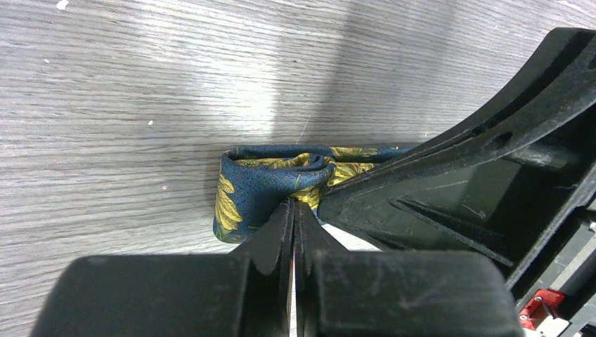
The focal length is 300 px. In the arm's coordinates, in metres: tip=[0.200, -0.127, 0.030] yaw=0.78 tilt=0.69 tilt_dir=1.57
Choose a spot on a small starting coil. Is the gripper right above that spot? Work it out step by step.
Small starting coil: at (261, 182)
Where the gripper would land: (274, 190)
Gap right in the image ≈ -0.018 m
Gap up in the image ≈ 0.020 m
Image right, in the arm's axes = (cos(yaw), sin(yaw)) = (cos(0.78), sin(0.78)) = (0.711, 0.703)
Image up, in the arm's axes = (-sin(yaw), cos(yaw)) = (-0.703, 0.711)
Move = gap right · image right + gap up · image up = -0.018 · (0.711, 0.703) + 0.020 · (-0.703, 0.711) = (-0.027, 0.002) m
New position = tip + move = (0.200, -0.127) + (-0.027, 0.002) = (0.173, -0.125) m
Distance to move = √((-0.027)² + 0.002²) = 0.027 m
Lined up (within 0.02 m)? 0.027 ≥ 0.02, so no
